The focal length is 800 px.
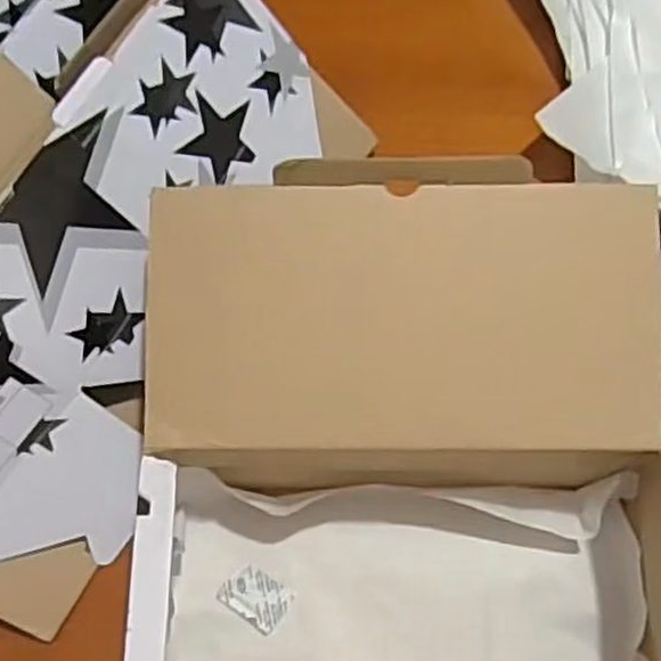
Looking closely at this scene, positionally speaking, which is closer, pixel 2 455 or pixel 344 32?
pixel 2 455

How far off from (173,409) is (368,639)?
18.7cm

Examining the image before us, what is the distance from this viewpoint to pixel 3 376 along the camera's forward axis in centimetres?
45.6

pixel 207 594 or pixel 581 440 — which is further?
pixel 207 594

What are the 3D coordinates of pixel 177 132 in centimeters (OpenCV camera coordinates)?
(-9.6, -12.3, 51.0)

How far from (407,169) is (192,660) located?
311 mm

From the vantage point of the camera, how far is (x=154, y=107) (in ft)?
1.629

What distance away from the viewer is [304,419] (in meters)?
0.443

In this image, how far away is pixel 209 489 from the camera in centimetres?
50.4

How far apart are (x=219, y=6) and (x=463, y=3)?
0.786 ft

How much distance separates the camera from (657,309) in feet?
1.413

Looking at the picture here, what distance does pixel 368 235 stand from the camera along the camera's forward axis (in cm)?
44.6

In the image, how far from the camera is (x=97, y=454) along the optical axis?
493 mm

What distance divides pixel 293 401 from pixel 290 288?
2.46 inches

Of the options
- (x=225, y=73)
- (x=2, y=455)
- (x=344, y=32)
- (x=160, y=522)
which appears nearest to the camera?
(x=160, y=522)

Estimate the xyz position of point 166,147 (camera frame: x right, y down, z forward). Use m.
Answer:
(-0.102, -0.113, 0.506)

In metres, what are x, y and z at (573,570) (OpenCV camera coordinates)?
(0.151, 0.149, 0.489)

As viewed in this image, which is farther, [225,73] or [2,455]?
[225,73]

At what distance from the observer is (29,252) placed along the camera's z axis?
454mm

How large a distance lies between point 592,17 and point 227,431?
437mm

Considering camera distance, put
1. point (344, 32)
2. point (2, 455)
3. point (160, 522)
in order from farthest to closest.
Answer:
point (344, 32) → point (2, 455) → point (160, 522)

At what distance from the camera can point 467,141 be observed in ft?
2.010

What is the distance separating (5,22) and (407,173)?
0.273m
